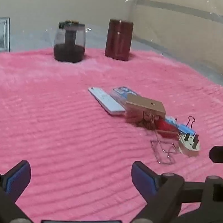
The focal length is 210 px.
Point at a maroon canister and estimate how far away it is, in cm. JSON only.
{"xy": [119, 39], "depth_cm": 86.1}
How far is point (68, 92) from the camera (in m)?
0.533
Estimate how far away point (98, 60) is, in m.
0.831
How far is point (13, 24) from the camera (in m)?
1.329
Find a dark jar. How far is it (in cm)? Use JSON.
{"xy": [69, 42], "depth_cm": 77.5}
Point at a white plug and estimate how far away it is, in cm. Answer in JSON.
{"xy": [190, 145], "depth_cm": 37.1}
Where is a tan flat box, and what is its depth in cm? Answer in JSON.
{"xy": [146, 105], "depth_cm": 42.6}
